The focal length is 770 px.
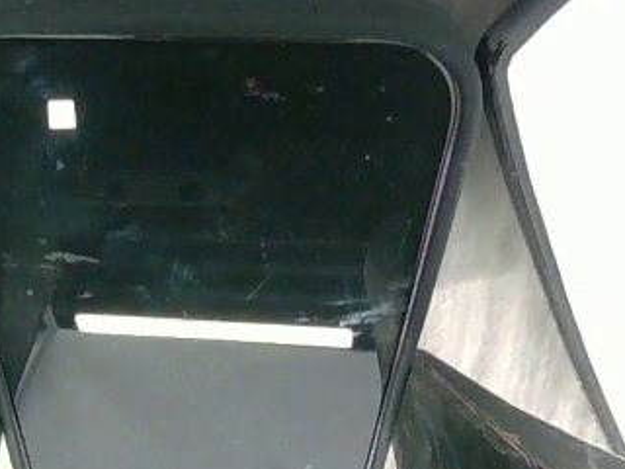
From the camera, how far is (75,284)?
11.8cm

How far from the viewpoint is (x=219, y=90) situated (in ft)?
0.332

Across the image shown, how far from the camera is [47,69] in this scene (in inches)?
3.82

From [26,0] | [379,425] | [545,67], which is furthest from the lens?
[379,425]

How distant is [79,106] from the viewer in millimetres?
100

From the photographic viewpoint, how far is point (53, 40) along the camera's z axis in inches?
3.74

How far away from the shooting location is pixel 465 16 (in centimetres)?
13.0

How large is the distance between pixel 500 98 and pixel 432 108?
0.097ft

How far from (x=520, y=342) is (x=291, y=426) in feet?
0.236

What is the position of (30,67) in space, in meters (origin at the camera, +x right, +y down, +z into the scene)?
(-0.037, -0.022, 0.097)

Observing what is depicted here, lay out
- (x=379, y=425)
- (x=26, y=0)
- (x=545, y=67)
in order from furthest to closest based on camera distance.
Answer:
(x=379, y=425) → (x=545, y=67) → (x=26, y=0)

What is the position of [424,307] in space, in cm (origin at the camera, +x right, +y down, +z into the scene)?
(1.8, 1.2, 12.7)

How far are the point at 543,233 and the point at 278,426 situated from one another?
0.067m

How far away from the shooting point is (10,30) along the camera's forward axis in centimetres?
9.4

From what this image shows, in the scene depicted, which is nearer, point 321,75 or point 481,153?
point 321,75

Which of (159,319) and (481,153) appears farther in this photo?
(481,153)

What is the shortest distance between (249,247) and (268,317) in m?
0.015

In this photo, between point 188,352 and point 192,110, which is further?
point 188,352

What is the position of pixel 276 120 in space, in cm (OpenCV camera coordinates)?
(-0.5, -1.5, 10.4)

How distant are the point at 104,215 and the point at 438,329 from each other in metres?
0.094

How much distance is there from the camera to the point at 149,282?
0.391 ft

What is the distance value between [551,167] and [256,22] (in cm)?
6.2

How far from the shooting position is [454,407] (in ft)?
0.364
